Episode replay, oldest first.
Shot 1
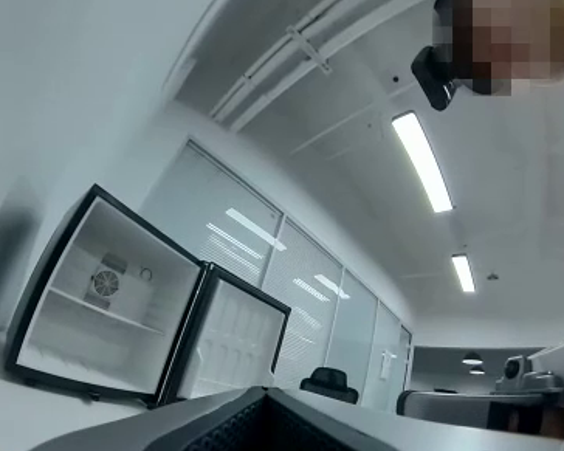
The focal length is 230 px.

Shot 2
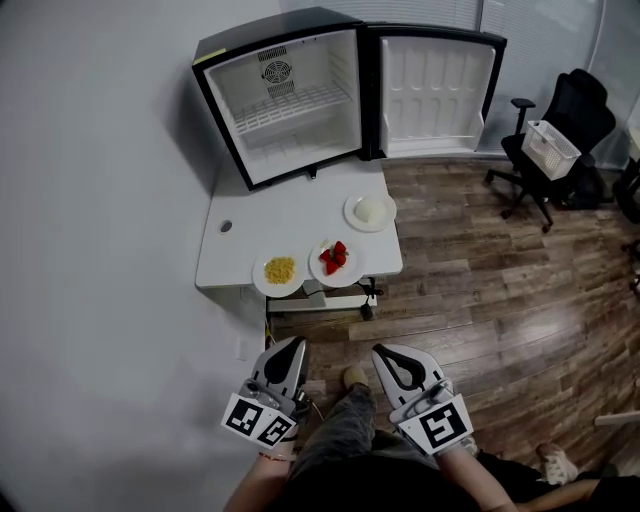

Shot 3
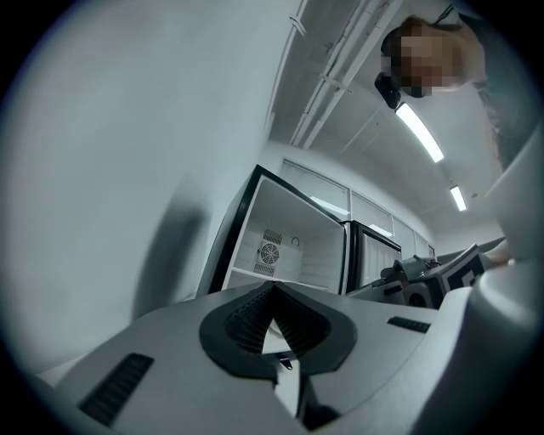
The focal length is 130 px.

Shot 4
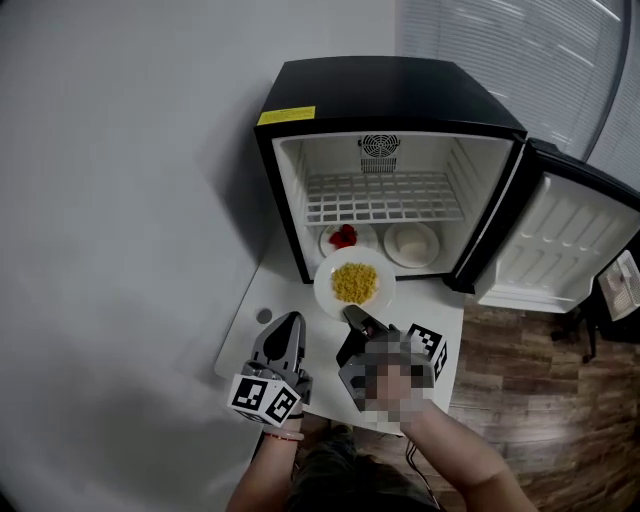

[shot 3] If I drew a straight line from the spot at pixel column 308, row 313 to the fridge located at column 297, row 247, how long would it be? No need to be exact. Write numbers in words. Fifty-four centimetres
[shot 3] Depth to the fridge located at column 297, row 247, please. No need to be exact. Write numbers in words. Fifty-nine centimetres
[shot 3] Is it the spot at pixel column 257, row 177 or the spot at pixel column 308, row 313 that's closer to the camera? The spot at pixel column 308, row 313
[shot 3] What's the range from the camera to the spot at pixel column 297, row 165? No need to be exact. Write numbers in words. One hundred sixty-seven centimetres
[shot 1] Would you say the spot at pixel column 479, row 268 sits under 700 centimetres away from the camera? Yep
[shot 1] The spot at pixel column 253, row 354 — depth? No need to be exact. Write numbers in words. Seventy-five centimetres
